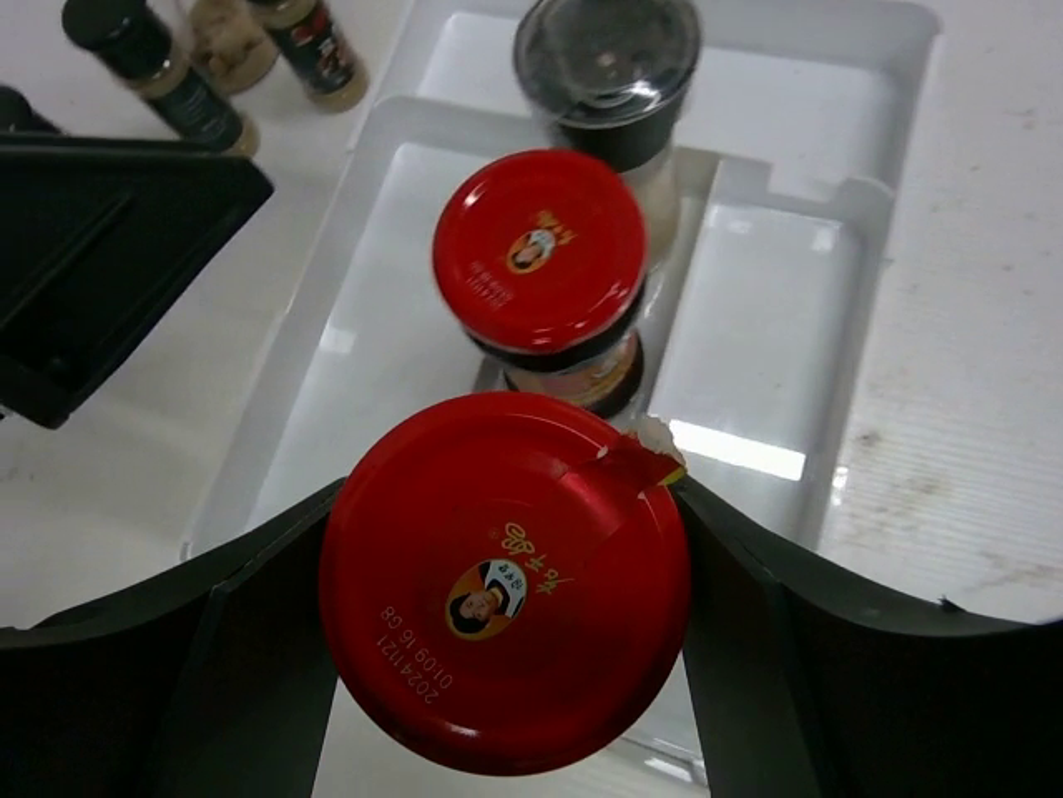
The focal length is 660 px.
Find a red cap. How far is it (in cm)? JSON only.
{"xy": [507, 581], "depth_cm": 10.2}
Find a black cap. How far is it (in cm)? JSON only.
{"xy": [120, 32], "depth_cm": 29.6}
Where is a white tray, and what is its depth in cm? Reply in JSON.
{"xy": [794, 125], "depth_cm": 34.3}
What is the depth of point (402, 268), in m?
0.357
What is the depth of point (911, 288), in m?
0.316
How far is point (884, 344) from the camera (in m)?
0.311
